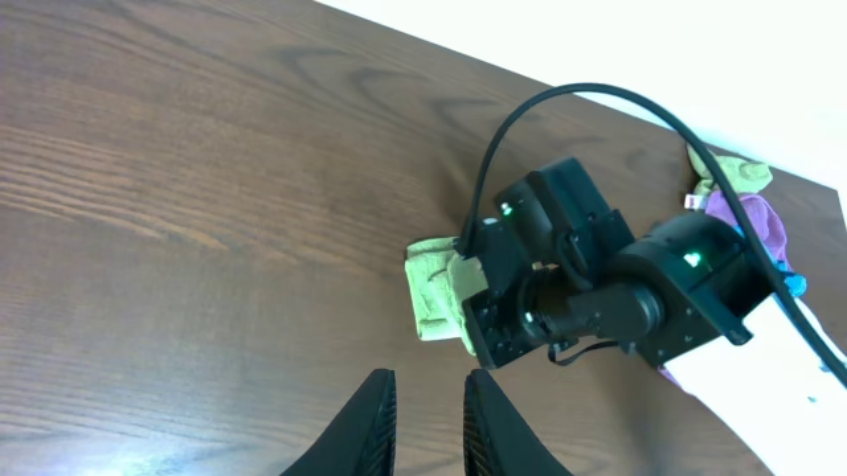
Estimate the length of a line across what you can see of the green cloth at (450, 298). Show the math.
Real span ≈ 11.9 cm
Opposite edges: (439, 238), (457, 336)
Span in the image = √((457 − 439)² + (336 − 238)²) = 100 px
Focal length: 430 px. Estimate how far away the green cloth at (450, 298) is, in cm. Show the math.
Depth = focal length × real span / span in the image = 430 × 11.9 / 100 = 51.2 cm
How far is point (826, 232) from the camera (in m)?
0.831
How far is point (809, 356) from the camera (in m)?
0.209
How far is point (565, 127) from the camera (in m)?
0.663
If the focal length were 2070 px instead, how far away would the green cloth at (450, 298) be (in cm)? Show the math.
Depth = focal length × real span / span in the image = 2070 × 11.9 / 100 = 246.3 cm
